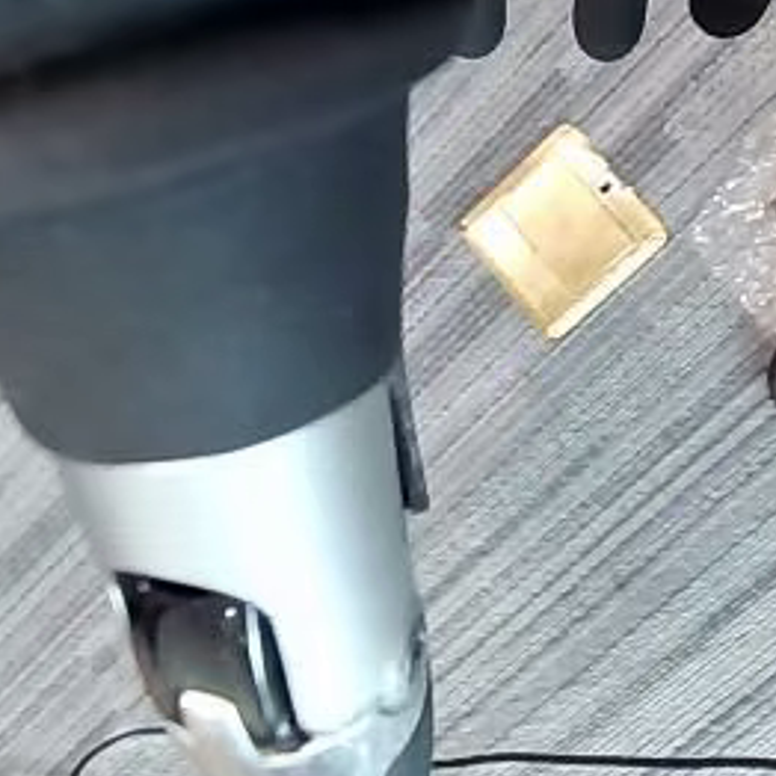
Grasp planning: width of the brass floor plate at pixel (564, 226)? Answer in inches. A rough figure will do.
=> about 4 inches
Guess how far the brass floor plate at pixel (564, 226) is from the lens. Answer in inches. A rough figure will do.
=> about 24 inches
